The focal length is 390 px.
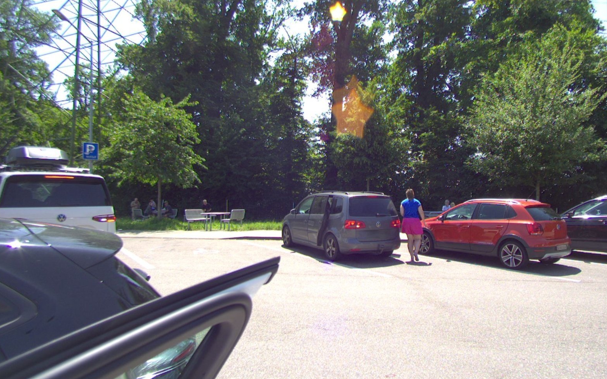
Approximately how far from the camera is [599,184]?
59.1 feet

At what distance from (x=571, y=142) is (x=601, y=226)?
743cm

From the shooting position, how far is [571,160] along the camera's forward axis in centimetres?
1593

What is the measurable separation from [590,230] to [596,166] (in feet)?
42.7

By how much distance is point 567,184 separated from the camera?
62.1 feet

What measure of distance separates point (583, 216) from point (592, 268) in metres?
1.97

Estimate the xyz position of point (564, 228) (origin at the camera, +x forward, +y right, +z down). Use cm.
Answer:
(774, 601, 81)

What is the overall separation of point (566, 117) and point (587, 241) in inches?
327

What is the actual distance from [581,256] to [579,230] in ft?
2.34

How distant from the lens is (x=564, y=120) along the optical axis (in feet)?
48.3

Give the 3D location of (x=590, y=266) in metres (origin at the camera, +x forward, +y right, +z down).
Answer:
(7.66, 6.53, 1.60)

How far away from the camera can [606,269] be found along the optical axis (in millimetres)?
7520

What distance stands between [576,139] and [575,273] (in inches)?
385

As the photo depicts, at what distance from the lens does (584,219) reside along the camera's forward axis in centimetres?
892

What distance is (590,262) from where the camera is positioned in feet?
27.1

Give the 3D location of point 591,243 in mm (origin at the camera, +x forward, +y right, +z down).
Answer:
(8820, 7547, 1290)

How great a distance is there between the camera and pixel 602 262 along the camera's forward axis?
836 centimetres

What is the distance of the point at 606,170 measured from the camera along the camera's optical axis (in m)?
18.5
